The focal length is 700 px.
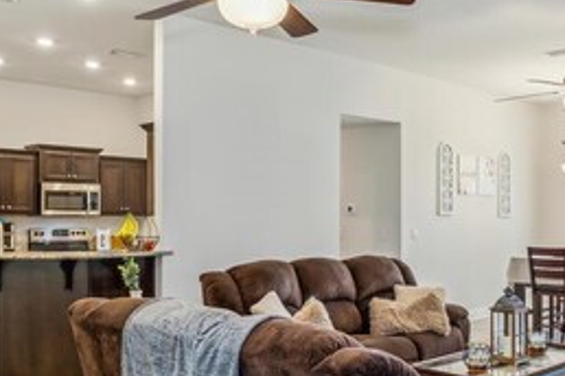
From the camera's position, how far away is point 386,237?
26.1 feet

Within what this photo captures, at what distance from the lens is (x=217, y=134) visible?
20.3ft

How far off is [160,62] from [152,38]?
981 millimetres

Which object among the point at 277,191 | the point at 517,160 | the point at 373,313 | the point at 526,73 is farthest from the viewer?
the point at 517,160

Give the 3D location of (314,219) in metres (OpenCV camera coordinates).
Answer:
(0.33, 0.31, 6.89)

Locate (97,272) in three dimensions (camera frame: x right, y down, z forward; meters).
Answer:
(-1.47, 0.69, 5.88)

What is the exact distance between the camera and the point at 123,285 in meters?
5.96

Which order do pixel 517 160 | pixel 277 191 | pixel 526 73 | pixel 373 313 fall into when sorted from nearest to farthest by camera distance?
1. pixel 373 313
2. pixel 277 191
3. pixel 526 73
4. pixel 517 160

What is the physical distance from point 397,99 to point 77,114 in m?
4.32

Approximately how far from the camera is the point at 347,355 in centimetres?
207

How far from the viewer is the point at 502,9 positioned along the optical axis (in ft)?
18.1

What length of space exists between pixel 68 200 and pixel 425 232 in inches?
172

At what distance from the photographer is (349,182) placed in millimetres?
8519

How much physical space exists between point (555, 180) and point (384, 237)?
3347 mm

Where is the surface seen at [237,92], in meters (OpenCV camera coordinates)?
(-0.37, -0.84, 6.34)

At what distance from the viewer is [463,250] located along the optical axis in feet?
28.3

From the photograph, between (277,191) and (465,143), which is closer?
(277,191)

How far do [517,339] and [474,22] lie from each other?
289cm

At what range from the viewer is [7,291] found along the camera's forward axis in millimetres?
5764

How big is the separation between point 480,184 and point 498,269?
1.24m

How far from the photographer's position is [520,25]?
19.4 feet

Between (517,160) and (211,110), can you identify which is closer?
(211,110)

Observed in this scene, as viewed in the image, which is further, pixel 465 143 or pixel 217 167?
pixel 465 143
